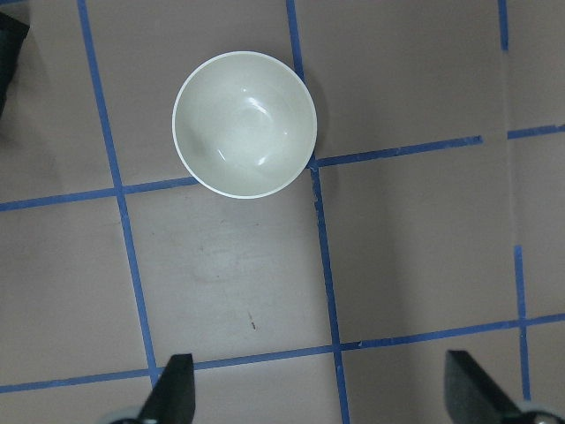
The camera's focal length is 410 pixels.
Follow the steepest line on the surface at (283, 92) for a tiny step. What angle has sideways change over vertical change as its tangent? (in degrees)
34
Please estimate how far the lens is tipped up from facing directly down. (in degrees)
7
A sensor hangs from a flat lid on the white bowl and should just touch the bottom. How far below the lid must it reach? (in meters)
0.06
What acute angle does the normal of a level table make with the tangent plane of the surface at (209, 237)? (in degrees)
90
